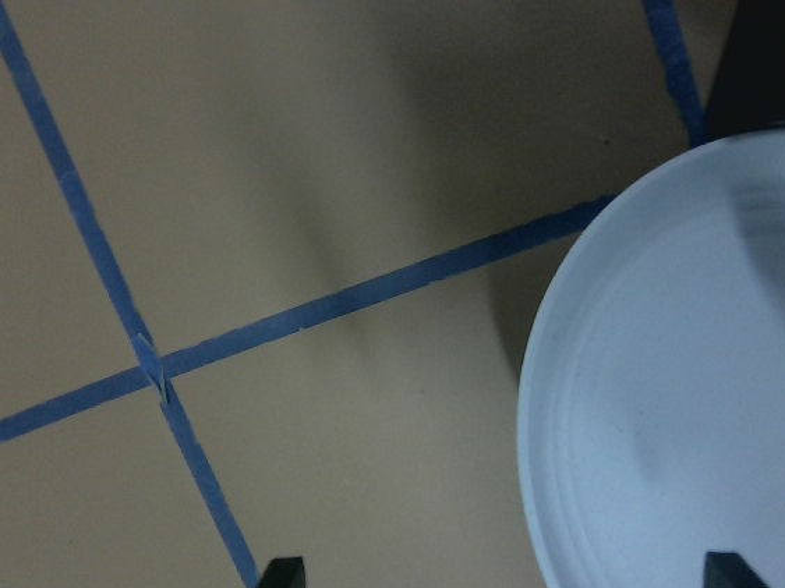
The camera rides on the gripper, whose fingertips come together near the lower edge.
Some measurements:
> What 3D move, in the hand's own frame, puts the fingertips on the plate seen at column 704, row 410?
a) left: 7.7 centimetres, down: 2.4 centimetres and forward: 7.2 centimetres
b) left: 7.7 centimetres, up: 2.4 centimetres and forward: 7.2 centimetres
c) right: 7.7 centimetres, up: 2.4 centimetres and forward: 7.2 centimetres
d) right: 7.7 centimetres, down: 2.4 centimetres and forward: 7.2 centimetres
c
